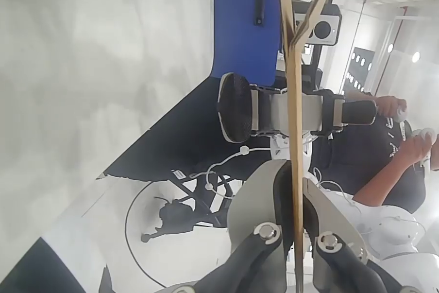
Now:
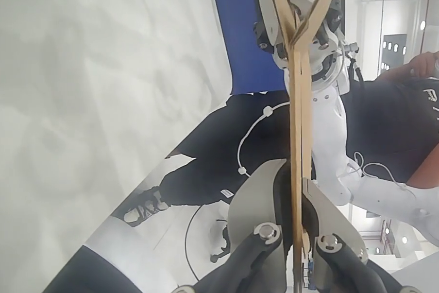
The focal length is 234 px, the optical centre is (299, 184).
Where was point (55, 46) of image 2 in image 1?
[59, 5]
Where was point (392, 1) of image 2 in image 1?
[368, 16]
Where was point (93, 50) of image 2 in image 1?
[95, 14]
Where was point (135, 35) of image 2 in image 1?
[136, 4]
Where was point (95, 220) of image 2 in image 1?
[67, 201]
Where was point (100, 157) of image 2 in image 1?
[81, 132]
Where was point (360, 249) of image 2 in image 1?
on the gripper
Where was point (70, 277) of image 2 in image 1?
out of view
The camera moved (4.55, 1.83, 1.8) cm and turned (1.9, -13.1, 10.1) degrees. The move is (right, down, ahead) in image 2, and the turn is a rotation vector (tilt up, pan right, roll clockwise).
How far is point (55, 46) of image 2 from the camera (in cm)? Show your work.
In image 1: (59, 5)
Lens distortion: too large to triangulate
Depth ~ 17.3 cm
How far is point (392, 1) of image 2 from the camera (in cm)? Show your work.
In image 1: (368, 16)
Lens distortion: too large to triangulate
Depth ~ 606.4 cm
